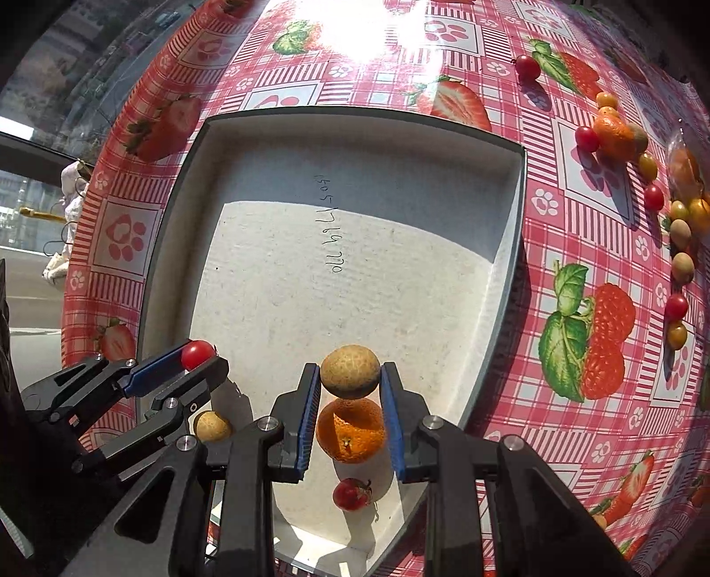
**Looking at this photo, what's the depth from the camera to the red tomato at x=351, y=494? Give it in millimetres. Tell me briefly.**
Close to 130 mm.

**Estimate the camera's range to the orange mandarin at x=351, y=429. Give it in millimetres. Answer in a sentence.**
The orange mandarin at x=351, y=429 sits about 118 mm away.

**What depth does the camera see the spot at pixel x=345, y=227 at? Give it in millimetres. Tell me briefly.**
Maybe 150 mm.

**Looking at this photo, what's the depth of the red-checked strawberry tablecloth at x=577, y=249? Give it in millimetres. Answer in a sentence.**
It's about 120 mm away.

